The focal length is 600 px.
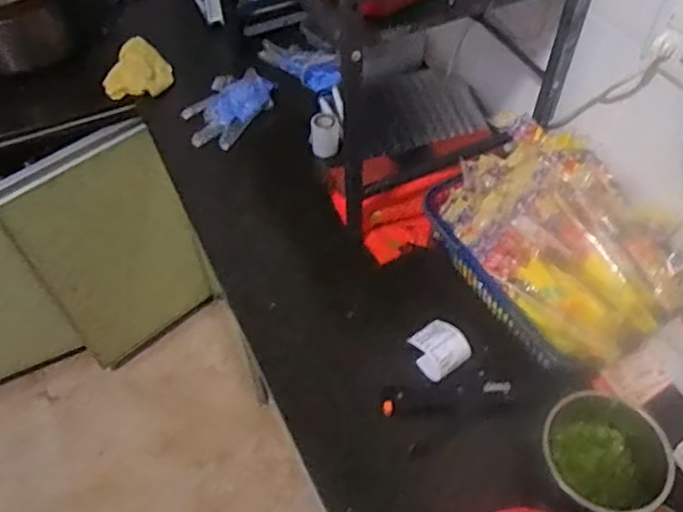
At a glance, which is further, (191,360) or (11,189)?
(191,360)

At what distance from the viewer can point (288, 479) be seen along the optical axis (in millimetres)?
1510

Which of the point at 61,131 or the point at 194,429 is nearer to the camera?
the point at 61,131

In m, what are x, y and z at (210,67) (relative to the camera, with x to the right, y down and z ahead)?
(-0.265, -0.383, 1.238)

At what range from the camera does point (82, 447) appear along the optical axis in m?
1.59

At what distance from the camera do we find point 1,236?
1294 mm

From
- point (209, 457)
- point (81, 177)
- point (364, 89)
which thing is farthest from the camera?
point (209, 457)

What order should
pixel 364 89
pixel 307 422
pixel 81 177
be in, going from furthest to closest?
1. pixel 81 177
2. pixel 364 89
3. pixel 307 422

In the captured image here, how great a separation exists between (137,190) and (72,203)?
136mm

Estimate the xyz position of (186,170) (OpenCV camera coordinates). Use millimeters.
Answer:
(-273, -152, 1080)

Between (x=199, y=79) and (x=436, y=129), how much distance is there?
0.50 m

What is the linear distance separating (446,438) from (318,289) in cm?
29.2

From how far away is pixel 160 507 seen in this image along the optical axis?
4.978ft

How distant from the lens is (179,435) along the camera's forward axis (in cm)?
159.7

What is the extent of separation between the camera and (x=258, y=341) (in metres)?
0.87

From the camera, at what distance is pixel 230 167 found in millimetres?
1071

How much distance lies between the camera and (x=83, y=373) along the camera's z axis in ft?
5.49

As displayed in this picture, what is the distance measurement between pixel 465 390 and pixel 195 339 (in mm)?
1096

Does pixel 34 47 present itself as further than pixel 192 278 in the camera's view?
No

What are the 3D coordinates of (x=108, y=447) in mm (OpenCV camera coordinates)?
(-601, 495, 1588)

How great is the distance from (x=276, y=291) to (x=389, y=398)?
0.25 m

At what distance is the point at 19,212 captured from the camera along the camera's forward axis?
123.6 centimetres

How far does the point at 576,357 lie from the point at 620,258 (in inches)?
5.55
